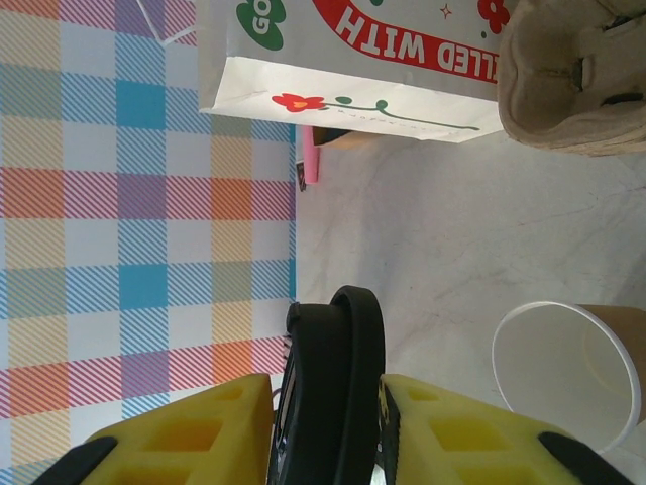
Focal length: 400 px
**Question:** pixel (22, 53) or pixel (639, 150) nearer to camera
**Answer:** Pixel (639, 150)

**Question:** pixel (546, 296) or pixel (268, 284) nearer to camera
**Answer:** Pixel (546, 296)

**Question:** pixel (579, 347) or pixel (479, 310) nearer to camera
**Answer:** Pixel (579, 347)

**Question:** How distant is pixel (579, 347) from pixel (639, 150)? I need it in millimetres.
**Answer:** 154 millimetres

